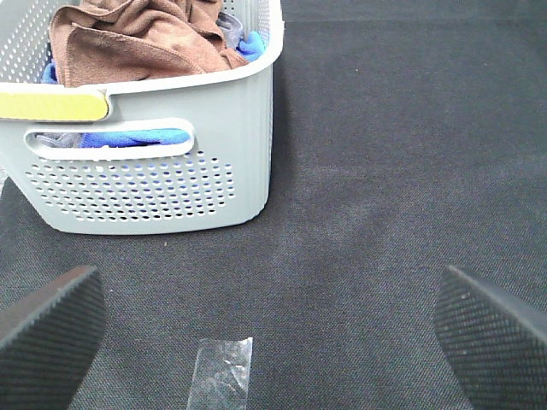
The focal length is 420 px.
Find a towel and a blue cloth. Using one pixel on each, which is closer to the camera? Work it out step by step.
Towel: at (105, 40), depth ≈ 42.3 cm
Blue cloth: at (167, 136), depth ≈ 33.8 cm
Comparison: 33.8 < 42.3
Answer: blue cloth
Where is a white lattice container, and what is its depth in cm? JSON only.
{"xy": [203, 183], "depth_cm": 36.6}
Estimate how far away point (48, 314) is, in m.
0.092
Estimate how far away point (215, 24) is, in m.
0.551
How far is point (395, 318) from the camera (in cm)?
36.6
